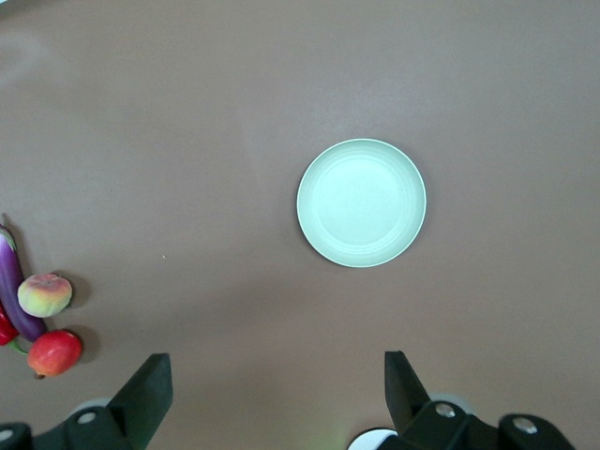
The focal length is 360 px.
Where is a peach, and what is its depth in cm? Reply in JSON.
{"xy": [44, 294], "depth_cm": 62.5}
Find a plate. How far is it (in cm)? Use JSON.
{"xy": [361, 203], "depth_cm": 64.9}
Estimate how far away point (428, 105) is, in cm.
62.7
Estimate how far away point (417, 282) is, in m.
0.675
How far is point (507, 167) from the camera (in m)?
0.640
